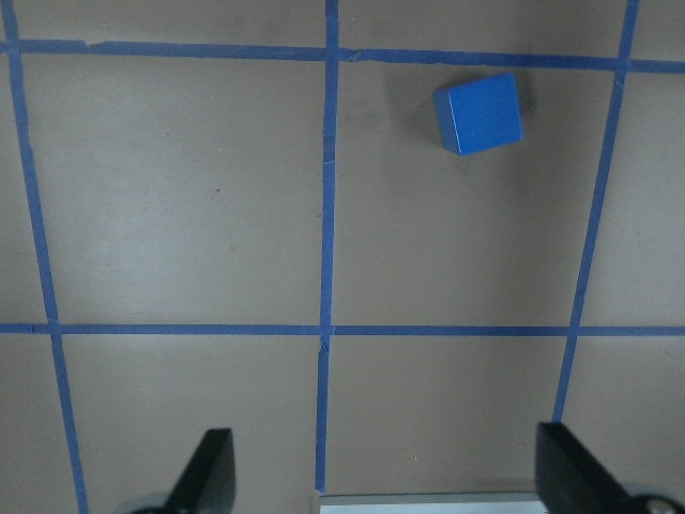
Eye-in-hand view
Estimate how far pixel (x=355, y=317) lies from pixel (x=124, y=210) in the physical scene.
22.3 centimetres
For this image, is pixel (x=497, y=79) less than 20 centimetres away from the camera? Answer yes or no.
No.
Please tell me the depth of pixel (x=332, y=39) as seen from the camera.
Looks like 38.9 centimetres.
